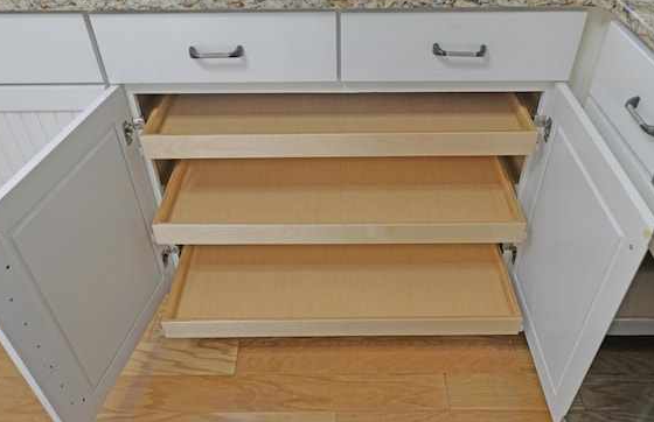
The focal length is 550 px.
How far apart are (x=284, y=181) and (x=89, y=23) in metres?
0.56

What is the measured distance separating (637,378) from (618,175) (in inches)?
12.5

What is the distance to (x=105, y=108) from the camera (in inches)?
42.7

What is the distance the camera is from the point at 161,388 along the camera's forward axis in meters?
1.37

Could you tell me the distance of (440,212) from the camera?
1289mm

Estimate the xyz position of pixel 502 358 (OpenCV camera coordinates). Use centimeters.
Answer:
(46, 39, 143)

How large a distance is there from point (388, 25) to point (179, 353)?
99 cm

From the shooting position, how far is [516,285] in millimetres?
1384

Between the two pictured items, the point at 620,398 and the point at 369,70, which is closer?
the point at 620,398

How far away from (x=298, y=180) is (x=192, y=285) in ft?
1.25

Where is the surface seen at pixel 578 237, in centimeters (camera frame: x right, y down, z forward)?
(46, 5, 101)

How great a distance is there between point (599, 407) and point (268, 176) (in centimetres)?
88

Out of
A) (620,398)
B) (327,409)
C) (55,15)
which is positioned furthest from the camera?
(327,409)

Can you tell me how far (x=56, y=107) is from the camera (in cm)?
117

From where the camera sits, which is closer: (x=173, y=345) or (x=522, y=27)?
(x=522, y=27)

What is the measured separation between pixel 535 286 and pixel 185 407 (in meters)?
0.88

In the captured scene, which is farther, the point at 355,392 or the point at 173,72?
the point at 355,392

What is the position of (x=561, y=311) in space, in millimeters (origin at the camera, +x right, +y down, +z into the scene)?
(471, 203, 1106)

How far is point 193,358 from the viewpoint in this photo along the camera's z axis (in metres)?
1.45

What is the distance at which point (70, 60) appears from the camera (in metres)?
1.10

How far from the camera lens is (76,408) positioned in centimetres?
102

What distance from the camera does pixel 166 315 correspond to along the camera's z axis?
4.27 ft

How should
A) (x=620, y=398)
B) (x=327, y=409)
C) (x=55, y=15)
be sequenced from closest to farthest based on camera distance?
(x=620, y=398) < (x=55, y=15) < (x=327, y=409)
